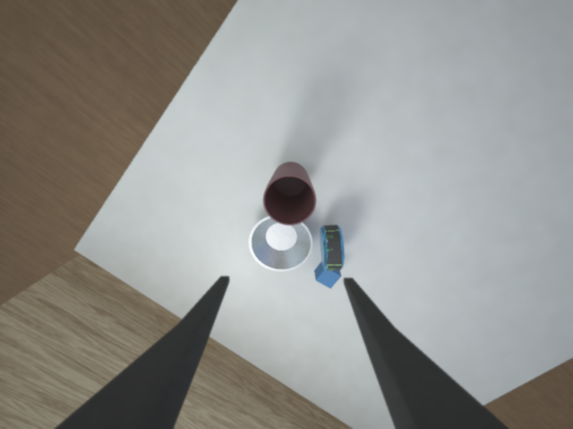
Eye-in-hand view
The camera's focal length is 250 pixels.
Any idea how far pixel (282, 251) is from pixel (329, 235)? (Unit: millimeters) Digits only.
123
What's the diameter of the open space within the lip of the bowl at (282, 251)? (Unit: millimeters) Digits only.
114
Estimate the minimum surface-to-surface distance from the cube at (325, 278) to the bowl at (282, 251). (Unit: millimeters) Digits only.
42
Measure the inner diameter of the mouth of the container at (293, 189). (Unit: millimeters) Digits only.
70
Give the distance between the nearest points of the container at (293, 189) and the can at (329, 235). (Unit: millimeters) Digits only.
65
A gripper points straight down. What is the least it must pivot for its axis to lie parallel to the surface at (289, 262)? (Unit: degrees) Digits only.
39
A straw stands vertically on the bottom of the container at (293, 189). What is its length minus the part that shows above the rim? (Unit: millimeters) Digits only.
127
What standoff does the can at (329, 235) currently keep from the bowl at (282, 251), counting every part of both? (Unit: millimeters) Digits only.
17
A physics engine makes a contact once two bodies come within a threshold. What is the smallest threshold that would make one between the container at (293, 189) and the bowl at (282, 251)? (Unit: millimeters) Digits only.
24
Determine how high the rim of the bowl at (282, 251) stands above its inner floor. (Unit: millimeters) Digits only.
32
